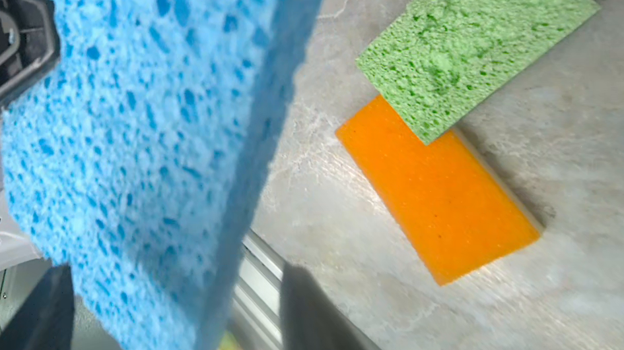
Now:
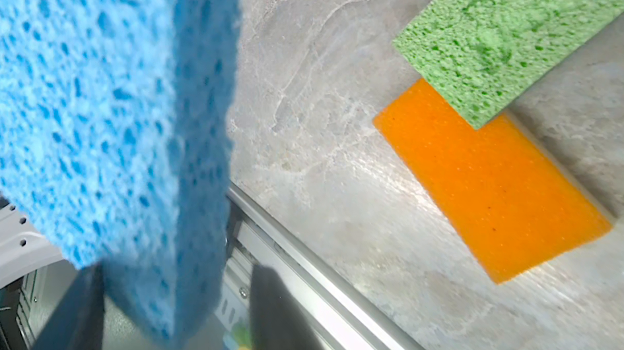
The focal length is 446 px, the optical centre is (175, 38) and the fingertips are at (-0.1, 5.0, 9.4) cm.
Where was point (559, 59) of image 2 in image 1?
[500, 84]
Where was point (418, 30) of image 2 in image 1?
[378, 51]
